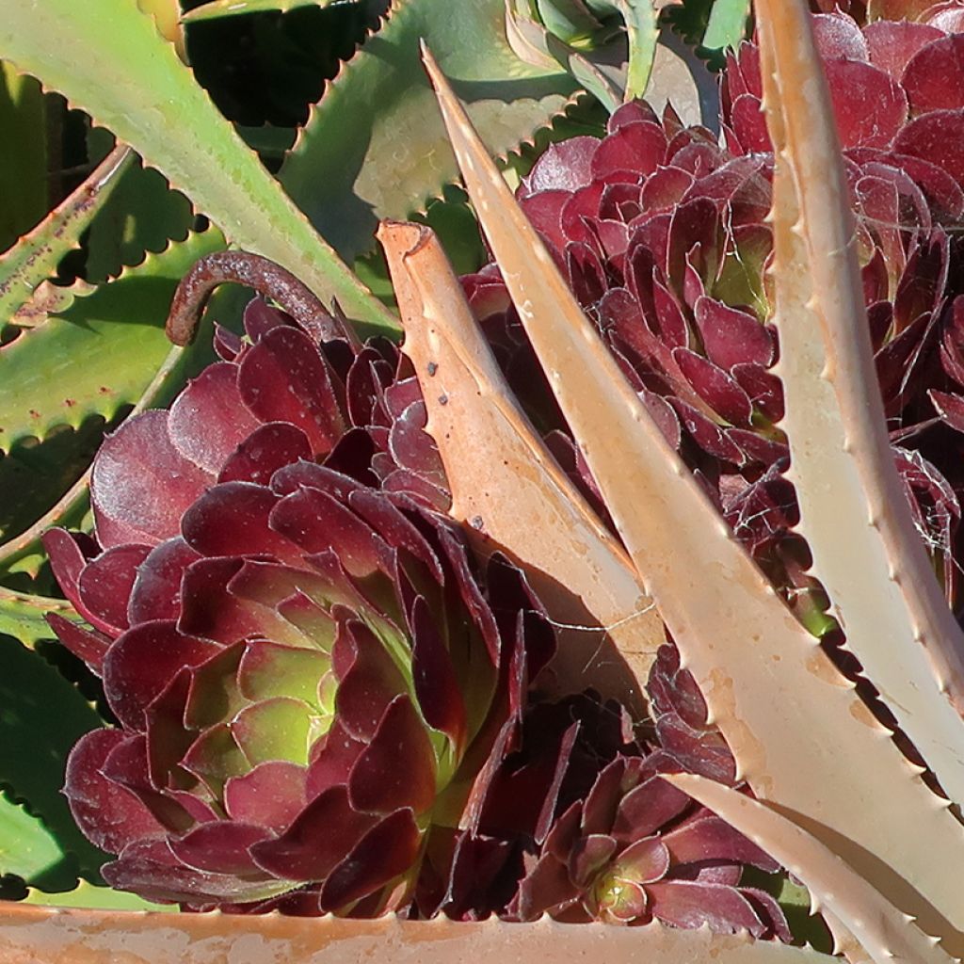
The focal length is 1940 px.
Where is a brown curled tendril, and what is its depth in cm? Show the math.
Pixel: (259, 283)
Endpoints: (178, 287), (336, 307)
Span in pixels = √((336 − 178)² + (307 − 287)²) = 159 px
Actual span ≈ 4.7 cm
Depth = focal length × actual span / span in pixels = 1940 × 4.7 / 159 = 57.3 cm
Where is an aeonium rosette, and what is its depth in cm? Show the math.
Pixel: (281, 650)
Endpoints: (252, 309), (320, 911)
Span in pixels = √((320 − 252)² + (911 − 309)²) = 606 px
Actual span ≈ 15.7 cm
Depth = focal length × actual span / span in pixels = 1940 × 15.7 / 606 = 50.3 cm
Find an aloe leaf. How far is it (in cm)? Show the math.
Pixel: (518, 484)
Endpoints: (383, 226), (641, 708)
Span in pixels = √((641 − 383)² + (708 − 226)²) = 547 px
Actual span ≈ 14.2 cm
Depth = focal length × actual span / span in pixels = 1940 × 14.2 / 547 = 50.4 cm
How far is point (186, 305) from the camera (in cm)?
59.8
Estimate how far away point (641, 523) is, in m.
0.435
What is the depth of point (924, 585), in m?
0.427
